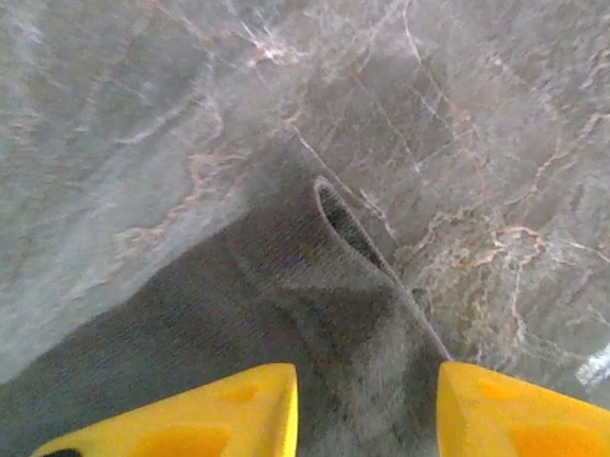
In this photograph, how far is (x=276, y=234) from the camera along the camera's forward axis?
4.85 inches

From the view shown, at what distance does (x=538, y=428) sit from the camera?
70mm

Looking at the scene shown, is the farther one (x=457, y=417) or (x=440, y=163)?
(x=440, y=163)

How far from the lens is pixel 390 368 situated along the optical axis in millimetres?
127

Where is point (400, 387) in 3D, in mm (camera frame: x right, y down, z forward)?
(22, 35, 128)

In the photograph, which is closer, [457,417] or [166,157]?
[457,417]

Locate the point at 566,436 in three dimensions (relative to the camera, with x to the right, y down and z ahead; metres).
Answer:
(0.033, 0.026, 0.070)

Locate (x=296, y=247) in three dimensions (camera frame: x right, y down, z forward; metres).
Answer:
(-0.002, 0.004, 0.124)

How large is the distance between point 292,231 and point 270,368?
0.129 feet

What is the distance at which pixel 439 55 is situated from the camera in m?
0.111

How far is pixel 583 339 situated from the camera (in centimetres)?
11.9

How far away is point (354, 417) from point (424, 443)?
17 millimetres

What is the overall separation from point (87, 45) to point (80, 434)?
0.263ft

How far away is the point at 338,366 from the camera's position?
0.423 feet

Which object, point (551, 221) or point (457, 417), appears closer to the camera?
point (457, 417)

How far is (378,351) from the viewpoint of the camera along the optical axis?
0.127 metres

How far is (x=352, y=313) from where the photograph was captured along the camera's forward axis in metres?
0.127

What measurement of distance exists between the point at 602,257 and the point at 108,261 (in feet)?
0.350

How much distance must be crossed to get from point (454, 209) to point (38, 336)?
0.096 metres

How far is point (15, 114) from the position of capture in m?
0.125

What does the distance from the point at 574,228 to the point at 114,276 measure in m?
0.100
